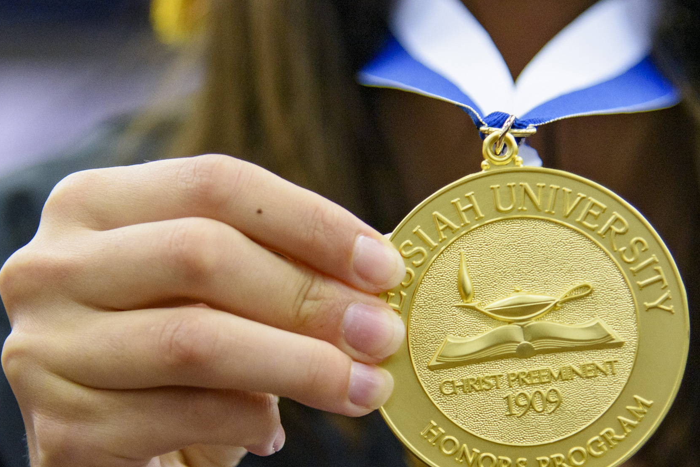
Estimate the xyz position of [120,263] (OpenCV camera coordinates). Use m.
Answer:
(-0.14, 0.02, 0.67)

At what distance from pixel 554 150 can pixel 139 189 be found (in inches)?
23.1

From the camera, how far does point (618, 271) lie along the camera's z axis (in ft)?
2.72

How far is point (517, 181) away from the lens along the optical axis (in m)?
0.83

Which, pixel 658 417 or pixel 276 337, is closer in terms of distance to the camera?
pixel 276 337

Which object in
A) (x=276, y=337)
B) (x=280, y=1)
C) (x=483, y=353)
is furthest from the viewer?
(x=280, y=1)

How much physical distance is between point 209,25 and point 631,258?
598 millimetres

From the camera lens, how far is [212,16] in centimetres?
122

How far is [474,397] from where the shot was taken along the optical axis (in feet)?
2.65

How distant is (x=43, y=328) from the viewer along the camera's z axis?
2.26 feet

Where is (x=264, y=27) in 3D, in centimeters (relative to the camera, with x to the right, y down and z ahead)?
(-9, -21, 116)

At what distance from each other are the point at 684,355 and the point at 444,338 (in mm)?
185

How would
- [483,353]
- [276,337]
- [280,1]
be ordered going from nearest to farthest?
[276,337] < [483,353] < [280,1]

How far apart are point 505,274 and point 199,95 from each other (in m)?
0.56

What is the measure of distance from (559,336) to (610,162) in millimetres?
448

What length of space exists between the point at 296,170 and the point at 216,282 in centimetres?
44

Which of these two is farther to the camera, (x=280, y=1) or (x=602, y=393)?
(x=280, y=1)

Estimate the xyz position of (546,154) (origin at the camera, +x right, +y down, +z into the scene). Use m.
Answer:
(0.21, -0.08, 1.19)

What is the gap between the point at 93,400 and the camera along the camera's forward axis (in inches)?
26.7

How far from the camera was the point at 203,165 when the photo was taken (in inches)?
27.4

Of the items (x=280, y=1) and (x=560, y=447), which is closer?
(x=560, y=447)

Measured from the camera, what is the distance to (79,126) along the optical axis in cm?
811

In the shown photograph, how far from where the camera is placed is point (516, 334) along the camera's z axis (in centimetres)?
80
